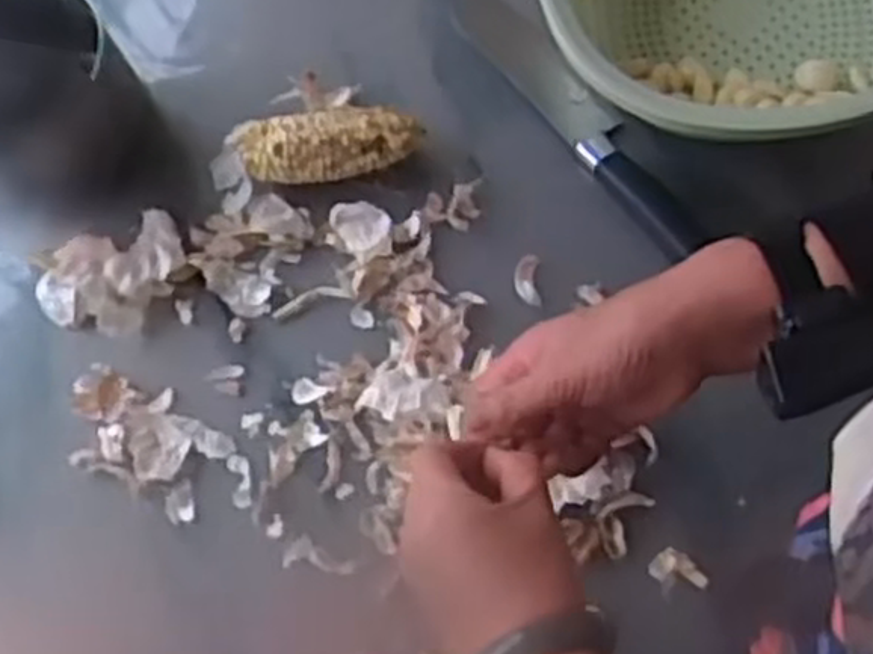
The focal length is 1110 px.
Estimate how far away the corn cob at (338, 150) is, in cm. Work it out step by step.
Edge pixels: (239, 159), (422, 131)
Physical size ≈ 12.4 cm
Size in pixels = √((422 - 239)² + (159 - 131)²) = 185 px
Depth = focal length · physical size / size in pixels = 1110 · 12.4 / 185 = 74.4 cm
